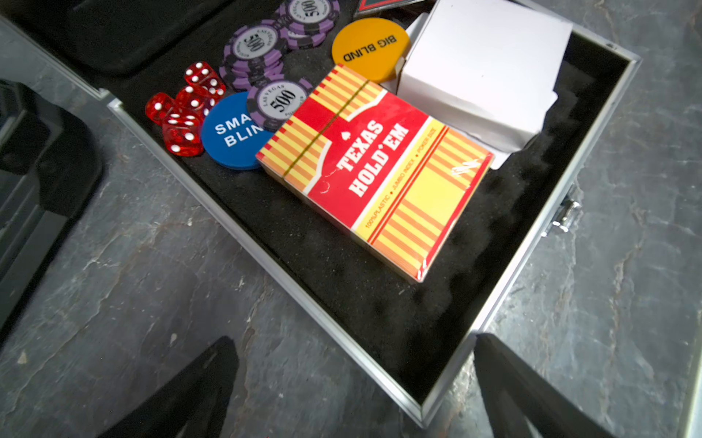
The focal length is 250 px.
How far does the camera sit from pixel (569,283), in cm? It's 13.1 centimeters away.
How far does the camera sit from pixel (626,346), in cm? It's 12.2 centimeters away.
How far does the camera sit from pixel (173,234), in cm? It's 14.2 centimeters away.
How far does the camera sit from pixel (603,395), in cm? It's 11.6 centimeters away.
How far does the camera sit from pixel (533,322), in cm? It's 12.6 centimeters away.
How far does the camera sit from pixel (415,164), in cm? It's 11.1 centimeters away.
